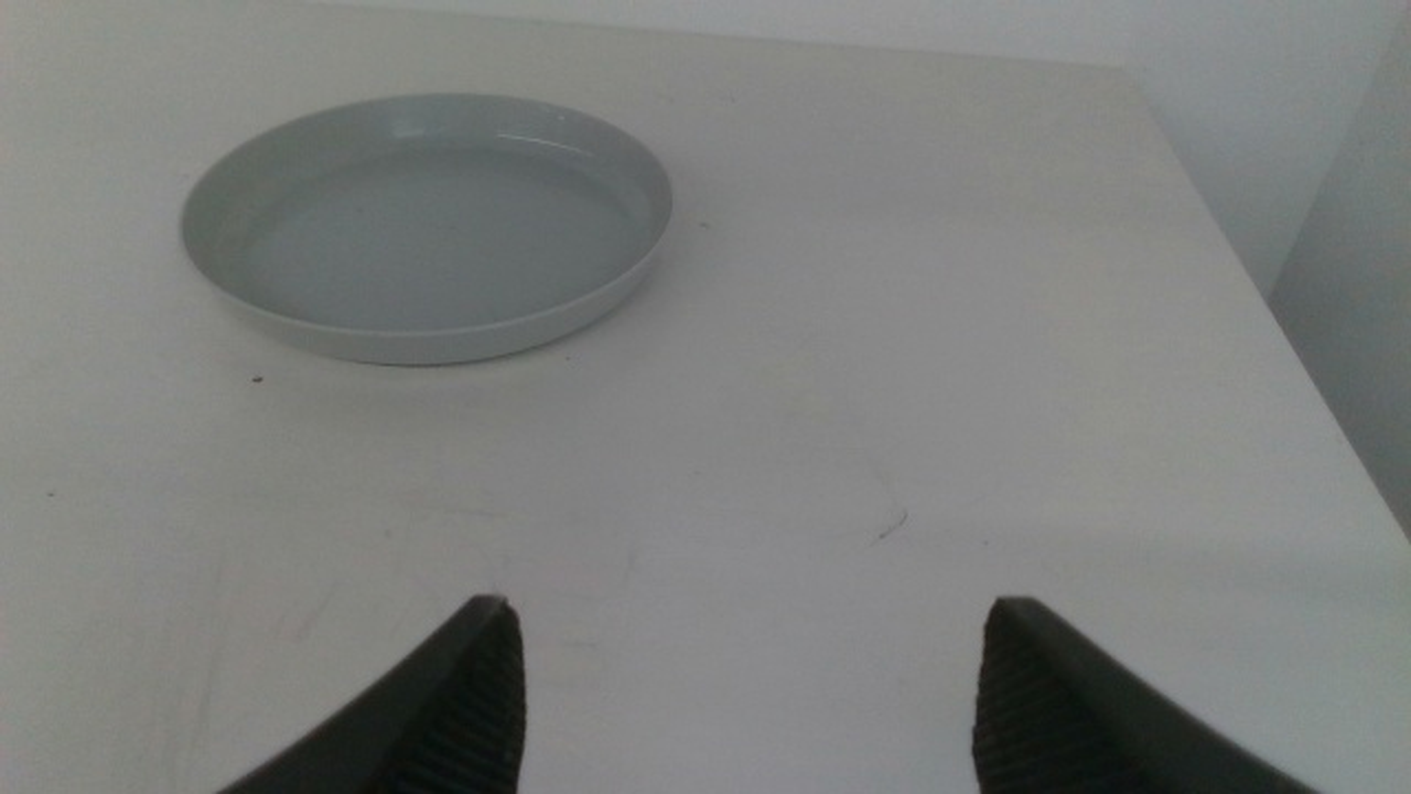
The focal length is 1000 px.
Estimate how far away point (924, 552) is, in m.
0.297
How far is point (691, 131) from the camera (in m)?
0.498
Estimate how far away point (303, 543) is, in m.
0.287
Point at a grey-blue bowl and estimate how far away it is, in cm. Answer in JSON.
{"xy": [424, 221], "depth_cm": 41.2}
